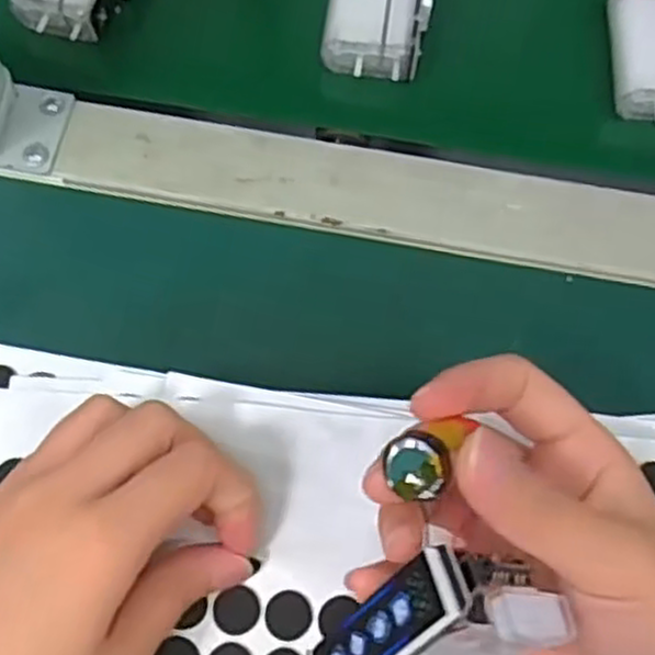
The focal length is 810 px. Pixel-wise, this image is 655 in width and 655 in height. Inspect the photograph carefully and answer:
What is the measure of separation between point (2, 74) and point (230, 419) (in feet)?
0.58

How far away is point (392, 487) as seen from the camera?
20.2 centimetres

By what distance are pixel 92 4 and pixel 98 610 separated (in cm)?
24.9

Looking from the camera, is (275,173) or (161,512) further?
(275,173)

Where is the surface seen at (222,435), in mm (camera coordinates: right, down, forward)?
(-36, 37, 278)

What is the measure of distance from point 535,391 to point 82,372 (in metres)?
0.16

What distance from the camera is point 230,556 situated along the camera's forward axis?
25.3 centimetres

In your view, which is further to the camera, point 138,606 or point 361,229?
point 361,229

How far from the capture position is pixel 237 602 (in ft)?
0.86

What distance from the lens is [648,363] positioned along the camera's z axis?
0.32 m

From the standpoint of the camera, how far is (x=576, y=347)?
0.32m

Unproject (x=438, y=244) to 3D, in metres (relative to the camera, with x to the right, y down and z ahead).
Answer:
(0.045, -0.034, 0.326)

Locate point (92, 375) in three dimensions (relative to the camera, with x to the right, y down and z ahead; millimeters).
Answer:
(-86, 18, 294)

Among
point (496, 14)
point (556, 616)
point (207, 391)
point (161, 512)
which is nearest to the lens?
point (556, 616)

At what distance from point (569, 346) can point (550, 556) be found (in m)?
0.14

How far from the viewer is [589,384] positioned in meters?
0.32

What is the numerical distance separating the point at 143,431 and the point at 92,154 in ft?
0.47

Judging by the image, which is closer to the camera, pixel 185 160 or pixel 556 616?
pixel 556 616

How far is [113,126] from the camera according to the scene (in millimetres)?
337

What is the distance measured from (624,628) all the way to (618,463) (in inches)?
1.75

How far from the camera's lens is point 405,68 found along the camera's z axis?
1.124ft

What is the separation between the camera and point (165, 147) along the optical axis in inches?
13.25

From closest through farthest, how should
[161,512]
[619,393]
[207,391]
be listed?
[161,512] → [207,391] → [619,393]
